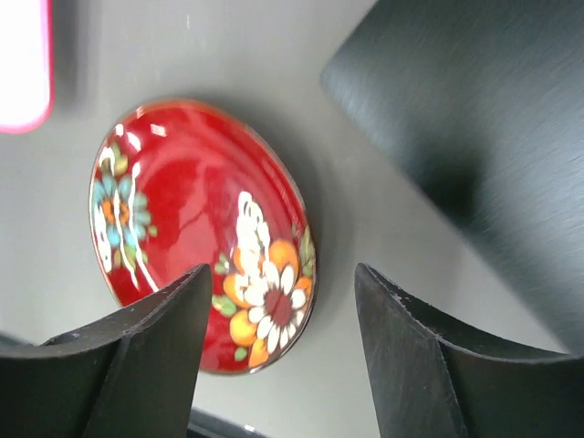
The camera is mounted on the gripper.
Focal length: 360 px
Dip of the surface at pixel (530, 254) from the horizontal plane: 3 deg
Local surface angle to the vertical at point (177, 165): 80 deg
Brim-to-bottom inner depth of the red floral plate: 1.3 cm
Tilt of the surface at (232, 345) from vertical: 69 deg
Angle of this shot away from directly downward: 29 deg
